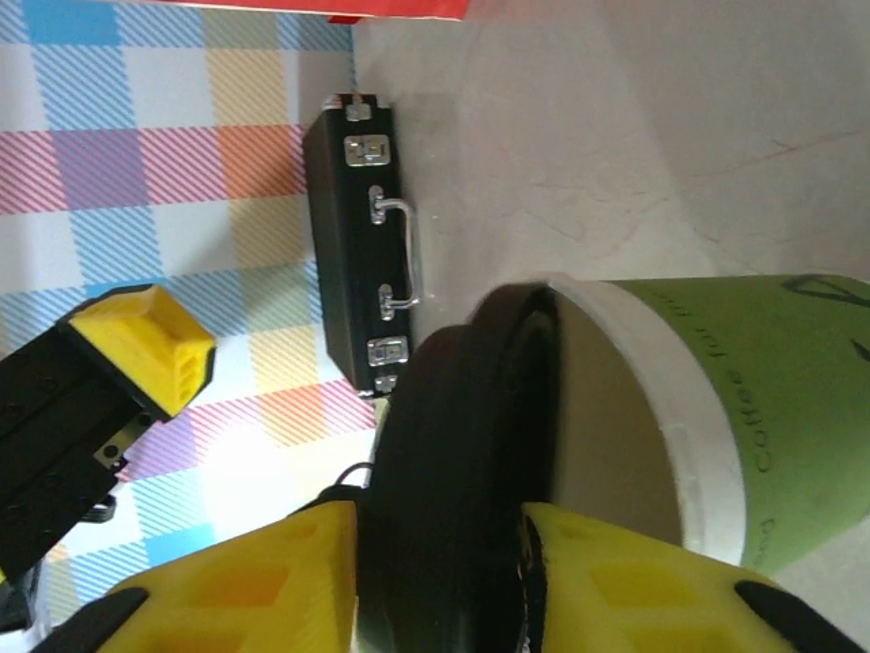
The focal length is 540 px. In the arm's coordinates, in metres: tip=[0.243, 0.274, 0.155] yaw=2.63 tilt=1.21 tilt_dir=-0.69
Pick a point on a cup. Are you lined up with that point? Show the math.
Cup: at (775, 408)
Spot straight below the gripper: (437, 530)
Offset right in the picture ≈ 0.011 m
Offset up in the picture ≈ 0.017 m
Picture right, in the arm's axes = (cos(yaw), sin(yaw)) = (cos(2.63), sin(2.63)) = (-0.872, 0.490)
Picture up, in the arm's axes = (-sin(yaw), cos(yaw)) = (-0.490, -0.872)
Move = offset right · picture right + offset up · picture up = 0.011 · (-0.872, 0.490) + 0.017 · (-0.490, -0.872) = (-0.018, -0.009) m
Target = tip + move = (0.243, 0.274) + (-0.018, -0.009) = (0.225, 0.265) m
Distance to move = √((-0.018)² + (-0.009)²) = 0.02012 m
Lined up (within 0.02 m)? 0.02012 ≥ 0.02, so no
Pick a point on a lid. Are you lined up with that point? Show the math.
Lid: at (449, 436)
Spot straight below the gripper: (437, 530)
Offset right in the picture ≈ 0.002 m
Offset up in the picture ≈ 0.018 m
Picture right, in the arm's axes = (cos(yaw), sin(yaw)) = (cos(2.63), sin(2.63)) = (-0.872, 0.490)
Picture up, in the arm's axes = (-sin(yaw), cos(yaw)) = (-0.490, -0.872)
Move = offset right · picture right + offset up · picture up = 0.002 · (-0.872, 0.490) + 0.018 · (-0.490, -0.872) = (-0.011, -0.015) m
Target = tip + move = (0.243, 0.274) + (-0.011, -0.015) = (0.232, 0.259) m
Distance to move = √((-0.011)² + (-0.015)²) = 0.019 m
Lined up (within 0.02 m)? 0.019 < 0.02, so yes
